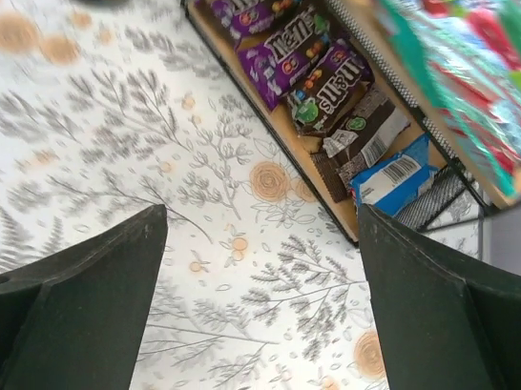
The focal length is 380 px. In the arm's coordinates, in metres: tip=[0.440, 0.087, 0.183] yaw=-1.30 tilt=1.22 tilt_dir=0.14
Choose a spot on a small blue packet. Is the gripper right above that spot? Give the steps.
Small blue packet: at (392, 180)
Spot straight below the gripper: (188, 254)
Error right in the picture ≈ 0.170 m
Error up in the picture ≈ 0.068 m
Picture right, in the arm's axes = (cos(yaw), sin(yaw)) = (cos(-1.30), sin(-1.30)) = (0.267, -0.964)
Picture up, in the arm's axes = (-sin(yaw), cos(yaw)) = (0.964, 0.267)
Move = error right × picture right + error up × picture up = 0.170 × (0.267, -0.964) + 0.068 × (0.964, 0.267) = (0.111, -0.146) m
Target = tip + move = (0.440, 0.087) + (0.111, -0.146) = (0.551, -0.059) m
Distance to move = √(0.111² + (-0.146)²) = 0.183 m
Lined up (within 0.02 m)? 0.183 ≥ 0.02, so no
